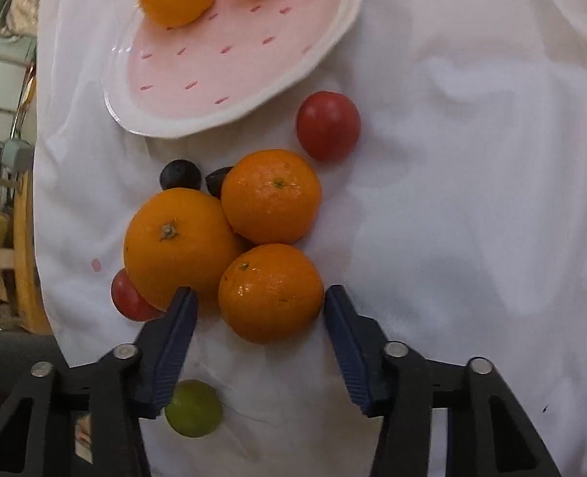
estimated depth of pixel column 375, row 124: 12.9 cm
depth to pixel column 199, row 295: 12.9 cm
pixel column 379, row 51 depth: 12.6 cm
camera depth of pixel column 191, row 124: 13.9 cm
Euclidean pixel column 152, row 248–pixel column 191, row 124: 6.6 cm
